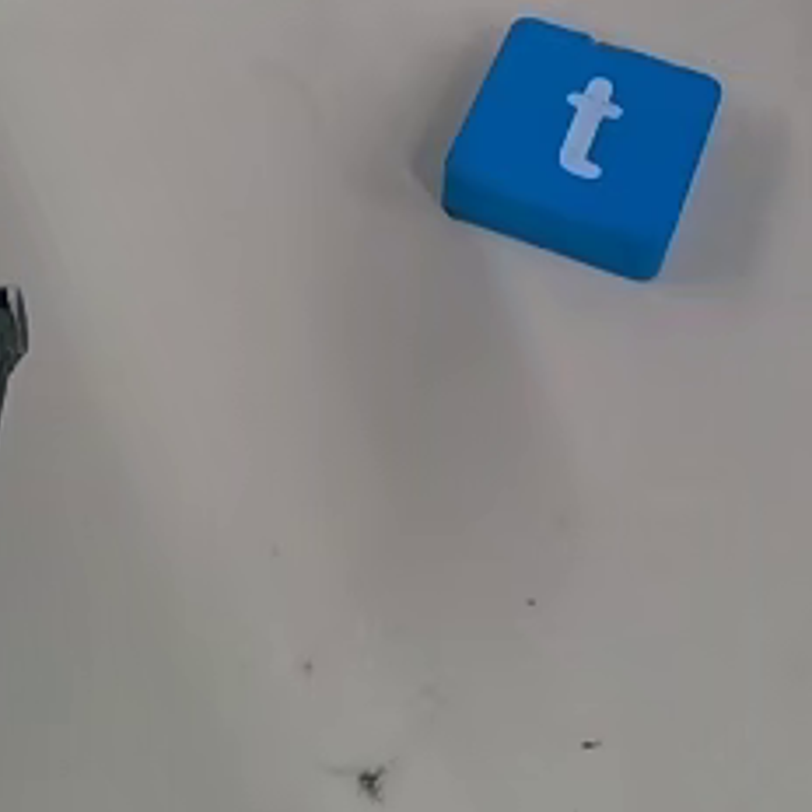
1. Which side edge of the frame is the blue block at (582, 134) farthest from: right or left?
Left.
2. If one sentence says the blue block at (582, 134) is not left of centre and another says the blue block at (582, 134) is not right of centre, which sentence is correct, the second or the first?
The first.
